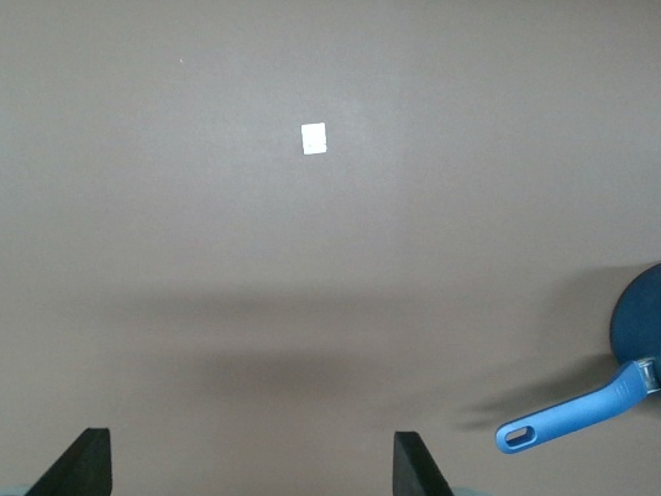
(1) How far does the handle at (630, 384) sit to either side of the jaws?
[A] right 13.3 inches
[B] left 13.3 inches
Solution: [A]
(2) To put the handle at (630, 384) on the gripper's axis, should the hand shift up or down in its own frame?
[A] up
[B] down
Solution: [B]
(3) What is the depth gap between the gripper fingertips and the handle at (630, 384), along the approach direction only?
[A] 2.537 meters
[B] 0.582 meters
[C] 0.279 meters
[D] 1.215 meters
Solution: [C]
